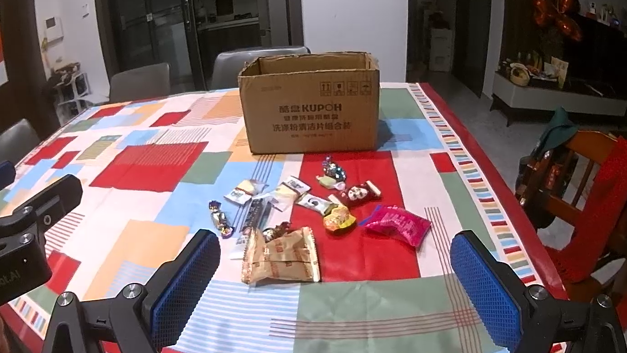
(1) With x increasing to the right across the image, is the x-coordinate of the gold biscuit packet near (x=289, y=256) less than that of the glossy pink packet near (x=393, y=221)?
Solution: Yes
(2) If a robot planned a grasp for the cardboard box near (x=302, y=102) assuming it was the size of the glossy pink packet near (x=393, y=221), would it overestimate or underestimate the object's width?
Solution: Underestimate
(3) If you average the pixel positions of the glossy pink packet near (x=393, y=221) and the gold biscuit packet near (x=289, y=256), is the result to the right or left of the gold biscuit packet near (x=289, y=256)?
Solution: Right
(4) Which would be less likely to stick out past the edges of a small coaster if placed on it, the glossy pink packet near (x=393, y=221) or the cardboard box near (x=302, y=102)?
Solution: The glossy pink packet
